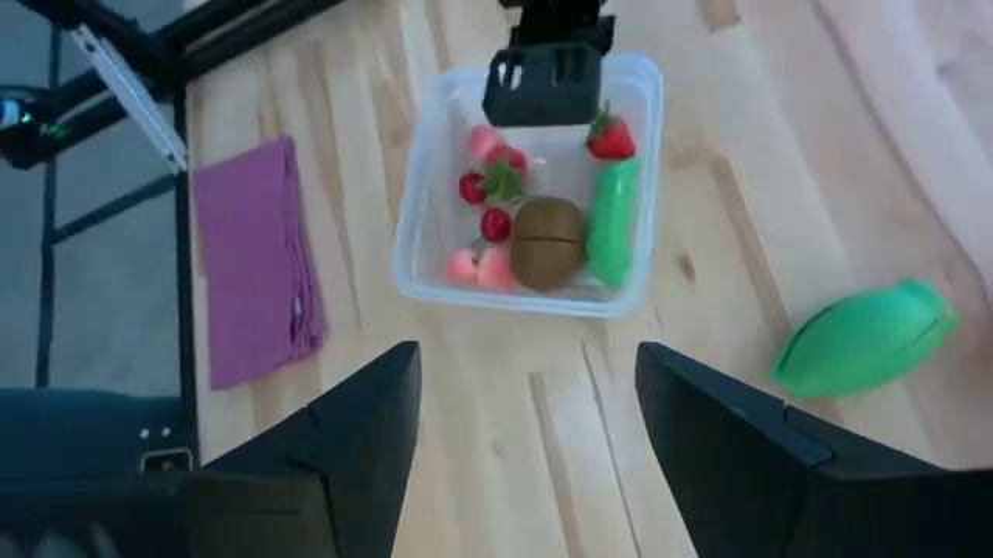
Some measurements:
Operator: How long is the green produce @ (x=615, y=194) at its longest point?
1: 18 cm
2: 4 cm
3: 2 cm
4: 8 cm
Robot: 4
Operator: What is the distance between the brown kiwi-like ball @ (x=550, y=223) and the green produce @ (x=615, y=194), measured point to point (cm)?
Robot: 5 cm
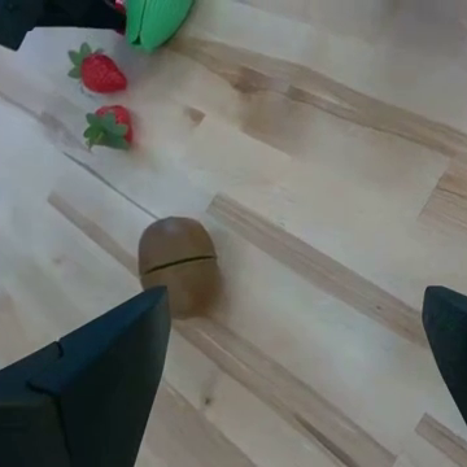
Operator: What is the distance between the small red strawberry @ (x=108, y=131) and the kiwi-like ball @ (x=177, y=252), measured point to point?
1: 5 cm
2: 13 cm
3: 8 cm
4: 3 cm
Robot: 2
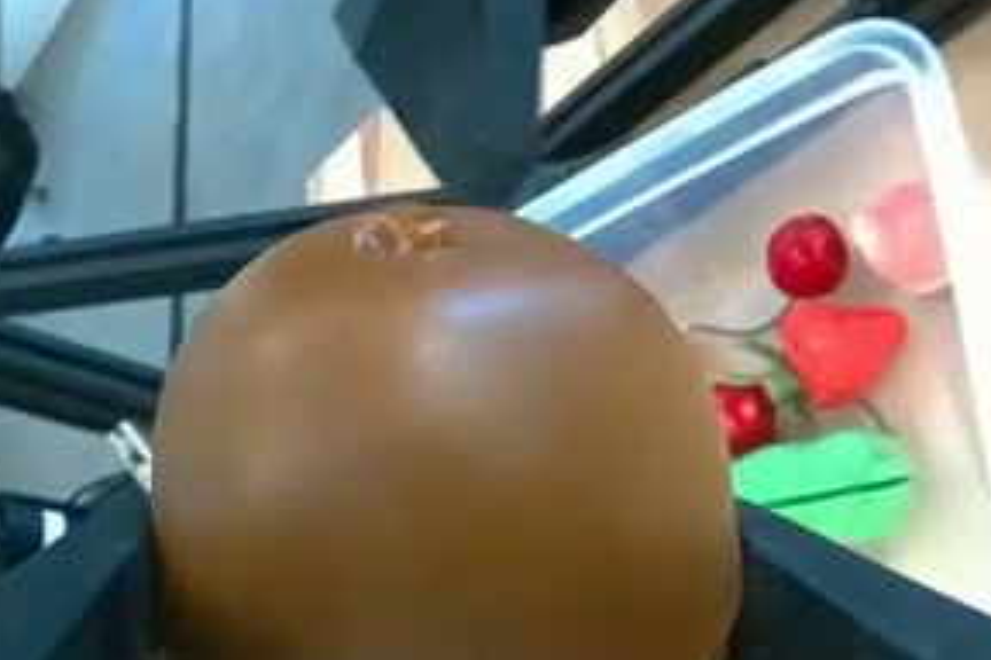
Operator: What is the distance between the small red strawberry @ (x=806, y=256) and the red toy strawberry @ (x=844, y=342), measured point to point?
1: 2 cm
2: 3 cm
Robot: 2
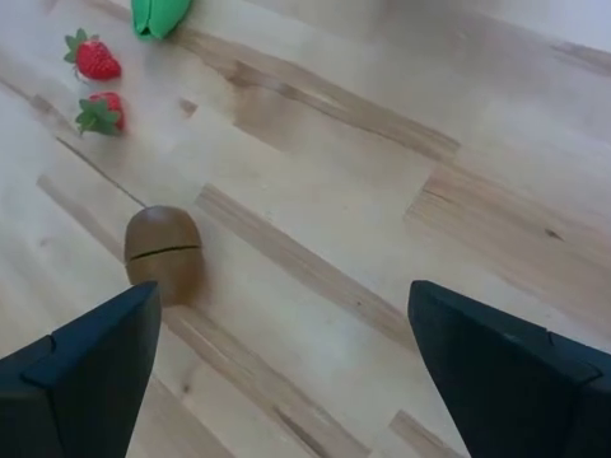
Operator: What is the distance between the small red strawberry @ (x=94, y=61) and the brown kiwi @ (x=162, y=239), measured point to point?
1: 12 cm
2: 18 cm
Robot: 2
